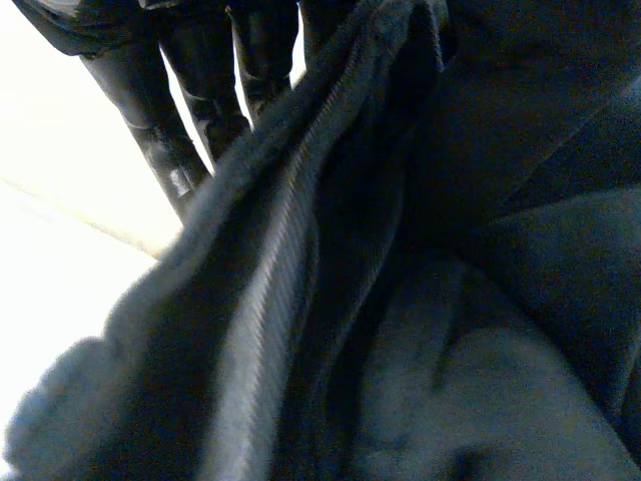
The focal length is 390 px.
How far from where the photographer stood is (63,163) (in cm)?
45.8

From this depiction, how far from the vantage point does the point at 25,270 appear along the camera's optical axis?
0.35m

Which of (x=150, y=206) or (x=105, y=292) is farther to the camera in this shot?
(x=150, y=206)

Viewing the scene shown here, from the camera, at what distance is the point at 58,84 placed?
436 mm

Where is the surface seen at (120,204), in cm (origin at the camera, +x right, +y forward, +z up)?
(-24.8, 48.3, 4.8)

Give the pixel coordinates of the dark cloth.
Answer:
(451, 302)

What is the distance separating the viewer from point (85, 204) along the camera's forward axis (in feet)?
1.56

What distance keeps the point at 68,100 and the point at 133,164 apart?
95mm

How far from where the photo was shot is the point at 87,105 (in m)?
0.45

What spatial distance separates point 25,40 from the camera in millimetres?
419

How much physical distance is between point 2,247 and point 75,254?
0.06m

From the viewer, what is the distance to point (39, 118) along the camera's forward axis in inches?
17.33

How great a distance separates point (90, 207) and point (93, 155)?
6.3cm

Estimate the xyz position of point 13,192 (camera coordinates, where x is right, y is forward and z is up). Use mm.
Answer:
(-342, 433, 57)

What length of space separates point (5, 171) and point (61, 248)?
13.6cm

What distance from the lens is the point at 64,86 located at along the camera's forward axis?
0.44m
